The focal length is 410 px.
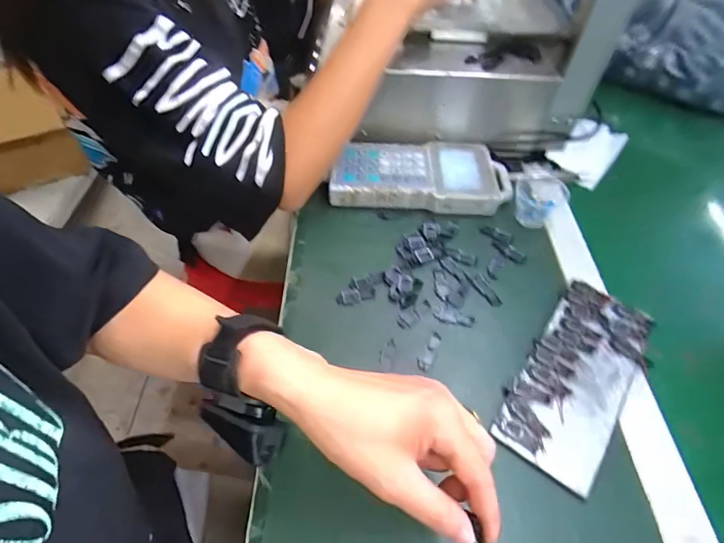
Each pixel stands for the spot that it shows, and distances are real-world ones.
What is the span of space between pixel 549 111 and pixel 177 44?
1.412 ft

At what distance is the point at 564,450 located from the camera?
324 mm

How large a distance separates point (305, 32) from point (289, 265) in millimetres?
546

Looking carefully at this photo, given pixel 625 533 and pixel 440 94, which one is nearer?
pixel 625 533

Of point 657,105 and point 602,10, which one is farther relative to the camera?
point 657,105

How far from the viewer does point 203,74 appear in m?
0.409

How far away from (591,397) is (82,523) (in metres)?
0.374

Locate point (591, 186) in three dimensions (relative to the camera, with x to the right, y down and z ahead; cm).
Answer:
(30.6, -11.3, 54.0)

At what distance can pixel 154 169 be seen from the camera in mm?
532

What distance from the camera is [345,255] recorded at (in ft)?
1.500

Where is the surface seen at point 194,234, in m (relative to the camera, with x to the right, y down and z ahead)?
(-0.279, -0.061, 0.674)

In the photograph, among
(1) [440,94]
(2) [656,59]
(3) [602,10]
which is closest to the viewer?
(3) [602,10]

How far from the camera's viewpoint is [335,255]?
0.456 metres

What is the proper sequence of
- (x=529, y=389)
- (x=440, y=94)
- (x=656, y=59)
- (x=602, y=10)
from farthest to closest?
(x=656, y=59), (x=440, y=94), (x=602, y=10), (x=529, y=389)

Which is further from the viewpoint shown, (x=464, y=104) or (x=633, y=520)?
(x=464, y=104)

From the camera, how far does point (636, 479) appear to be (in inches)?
12.40

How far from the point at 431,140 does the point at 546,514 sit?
1.436 ft

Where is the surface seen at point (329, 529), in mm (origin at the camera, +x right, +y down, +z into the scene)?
(-24, 188, 296)

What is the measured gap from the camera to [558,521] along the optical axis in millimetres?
302

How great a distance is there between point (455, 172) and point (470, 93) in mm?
98

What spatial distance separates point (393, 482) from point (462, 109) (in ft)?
1.468

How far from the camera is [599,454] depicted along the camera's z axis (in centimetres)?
32.2

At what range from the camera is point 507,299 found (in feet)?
1.360
